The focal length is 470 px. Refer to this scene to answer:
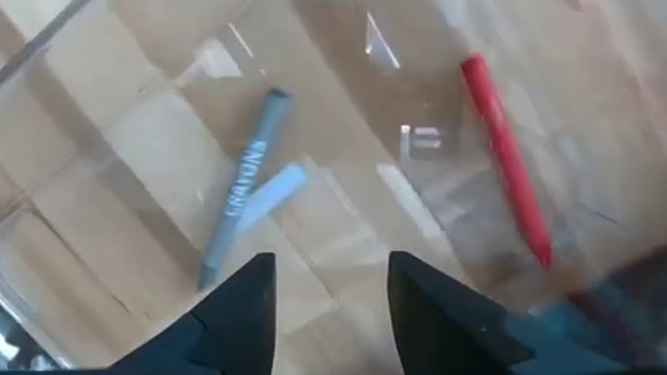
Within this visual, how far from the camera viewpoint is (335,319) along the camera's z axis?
0.21 metres

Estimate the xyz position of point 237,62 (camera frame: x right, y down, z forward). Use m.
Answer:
(-0.036, -0.047, 0.173)

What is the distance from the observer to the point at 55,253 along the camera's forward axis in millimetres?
194

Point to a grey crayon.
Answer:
(243, 191)

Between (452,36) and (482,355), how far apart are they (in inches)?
5.29

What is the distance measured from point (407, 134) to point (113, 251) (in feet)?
0.43

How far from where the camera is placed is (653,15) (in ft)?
0.57

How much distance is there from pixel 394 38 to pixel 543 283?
12.0 centimetres

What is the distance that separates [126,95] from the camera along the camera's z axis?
0.17 meters

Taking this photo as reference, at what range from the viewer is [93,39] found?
168 millimetres

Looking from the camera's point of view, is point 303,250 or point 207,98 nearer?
point 207,98

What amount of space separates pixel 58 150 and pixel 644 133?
229 mm

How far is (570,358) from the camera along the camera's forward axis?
0.06 metres

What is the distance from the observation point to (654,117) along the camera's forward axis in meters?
0.19

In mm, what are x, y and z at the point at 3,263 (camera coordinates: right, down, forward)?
(-147, 34, 195)

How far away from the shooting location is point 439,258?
0.20m

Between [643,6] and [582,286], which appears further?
[582,286]
